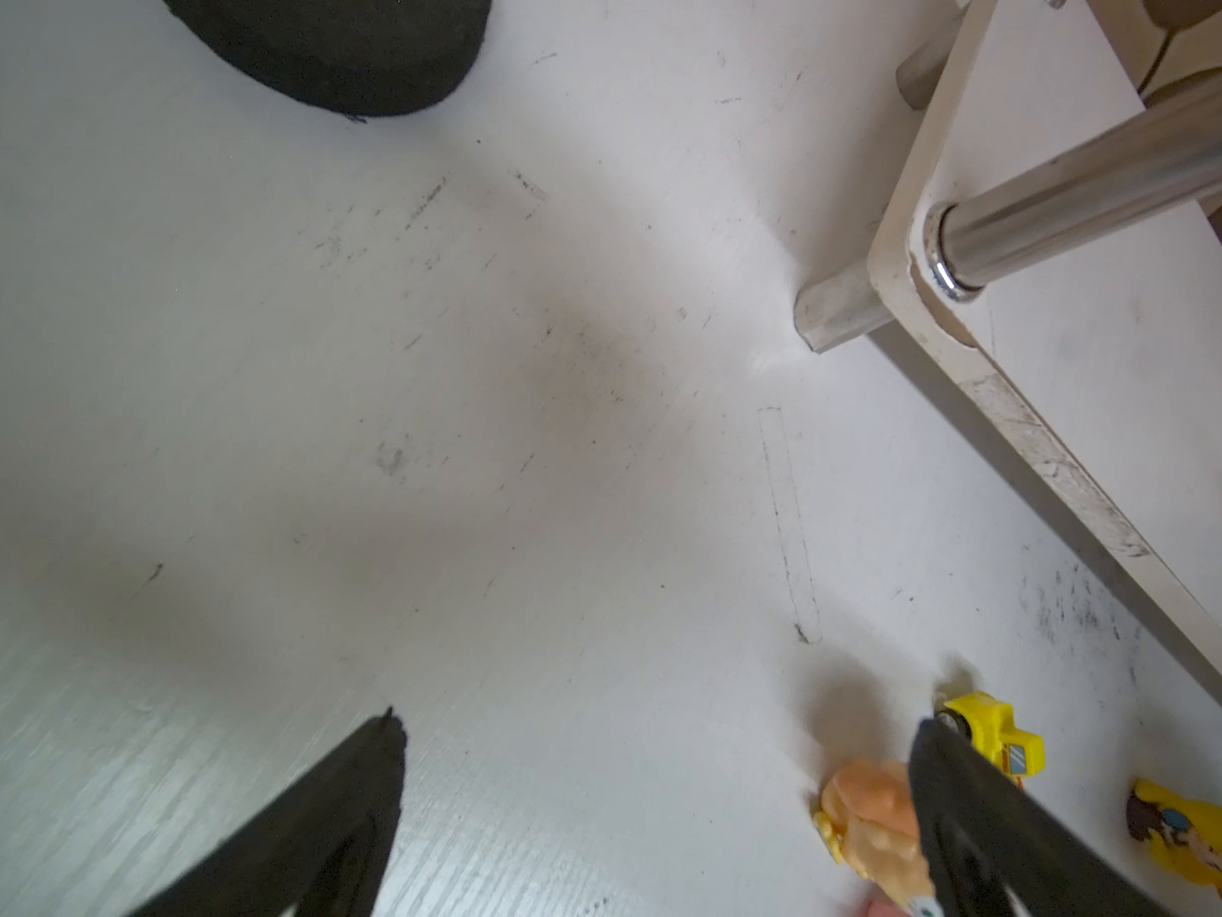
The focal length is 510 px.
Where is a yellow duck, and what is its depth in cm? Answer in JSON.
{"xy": [1206, 842], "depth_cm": 28.6}
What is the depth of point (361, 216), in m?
0.15
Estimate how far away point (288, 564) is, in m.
0.13
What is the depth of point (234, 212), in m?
0.13
